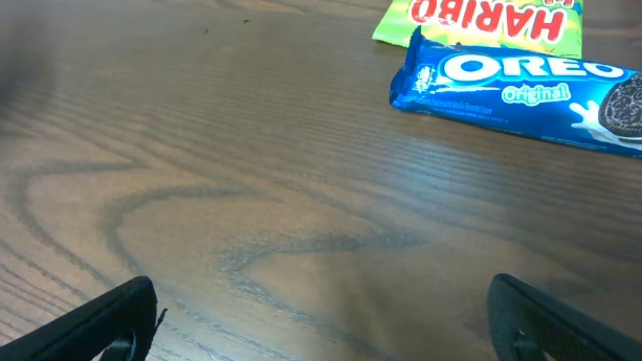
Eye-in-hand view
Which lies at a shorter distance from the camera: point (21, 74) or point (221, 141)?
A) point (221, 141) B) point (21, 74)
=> A
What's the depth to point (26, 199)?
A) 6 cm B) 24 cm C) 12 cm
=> B
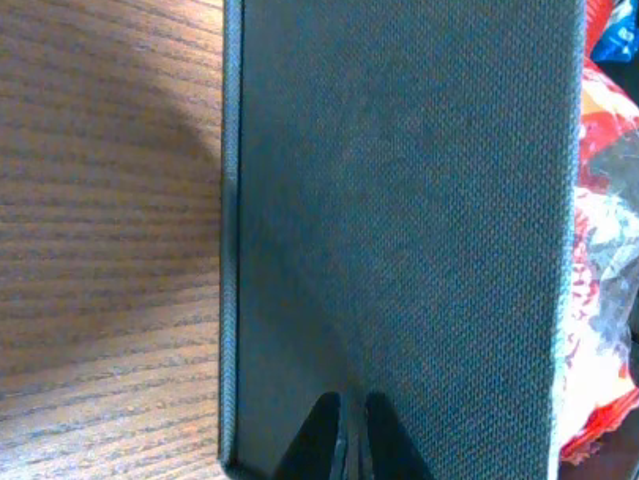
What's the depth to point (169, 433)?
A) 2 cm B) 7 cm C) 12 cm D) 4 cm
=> C
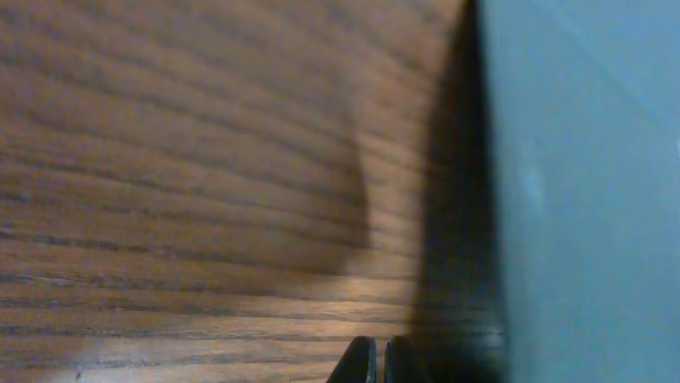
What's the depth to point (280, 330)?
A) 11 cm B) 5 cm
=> A
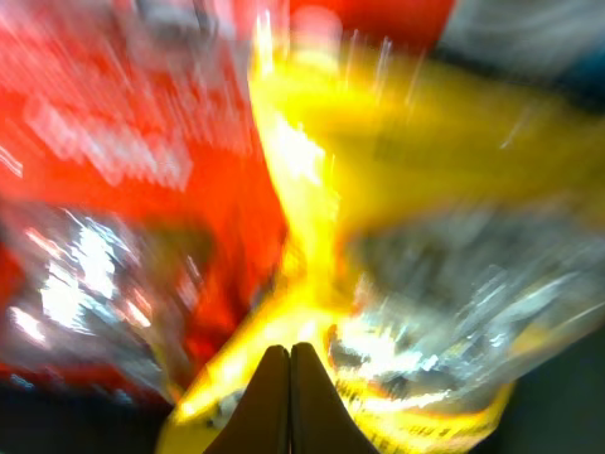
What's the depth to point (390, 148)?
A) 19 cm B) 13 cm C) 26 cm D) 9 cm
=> D
